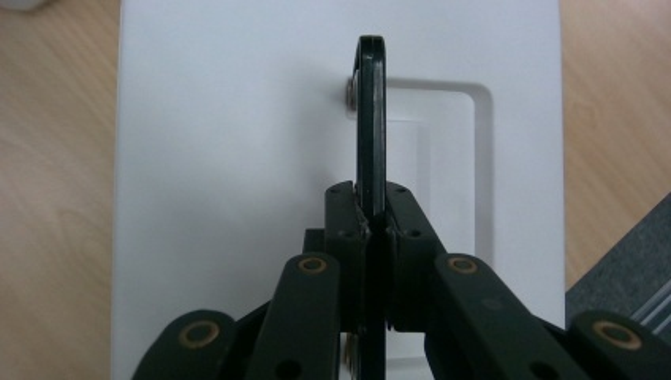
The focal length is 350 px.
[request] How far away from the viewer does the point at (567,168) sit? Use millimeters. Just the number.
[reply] 218
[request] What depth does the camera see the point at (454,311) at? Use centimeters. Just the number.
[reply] 6.4
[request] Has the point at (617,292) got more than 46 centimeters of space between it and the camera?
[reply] yes
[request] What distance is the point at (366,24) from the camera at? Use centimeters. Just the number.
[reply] 18.0
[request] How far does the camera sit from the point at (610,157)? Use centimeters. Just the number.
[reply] 22.2
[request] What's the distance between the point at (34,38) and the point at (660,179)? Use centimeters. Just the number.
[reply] 38.8
